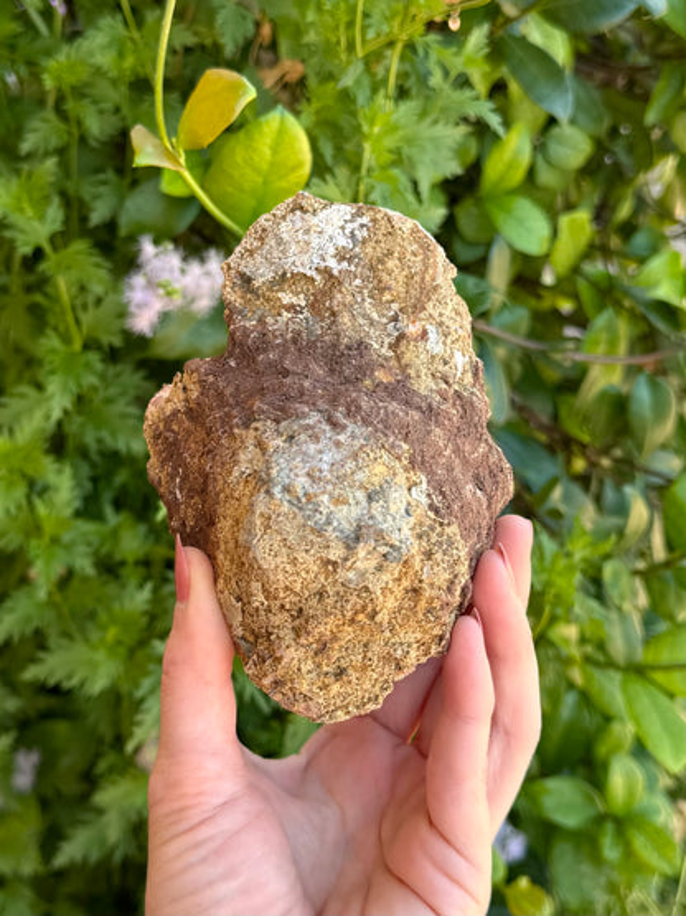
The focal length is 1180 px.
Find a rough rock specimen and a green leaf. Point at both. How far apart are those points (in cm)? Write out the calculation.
Rough rock specimen: at (333, 456), depth: about 31.6 cm
Green leaf: at (259, 167), depth: about 38.4 cm
Offset across the image: about 9.7 cm
Depth offset = 38.4 - 31.6 = 6.8 cm
Total distance = sqrt(offset across the image^2 + depth offset^2) = sqrt(9.7^2 + 6.8^2) = 11.8 cm
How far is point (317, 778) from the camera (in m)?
0.400
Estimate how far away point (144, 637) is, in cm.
45.2
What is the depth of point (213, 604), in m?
0.320
